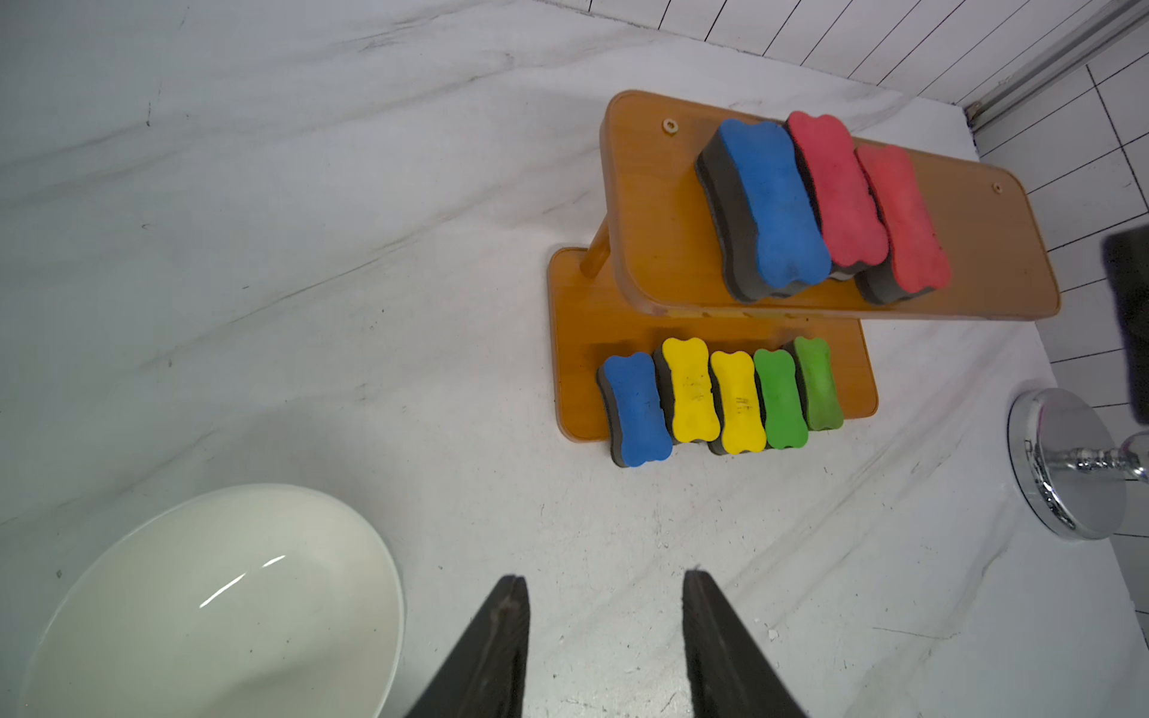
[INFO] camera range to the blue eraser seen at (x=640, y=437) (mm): 261
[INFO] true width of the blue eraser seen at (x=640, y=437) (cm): 4
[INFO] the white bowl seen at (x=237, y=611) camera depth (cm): 20
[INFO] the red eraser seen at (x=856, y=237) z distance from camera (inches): 7
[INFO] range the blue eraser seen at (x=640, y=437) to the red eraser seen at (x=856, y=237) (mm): 154
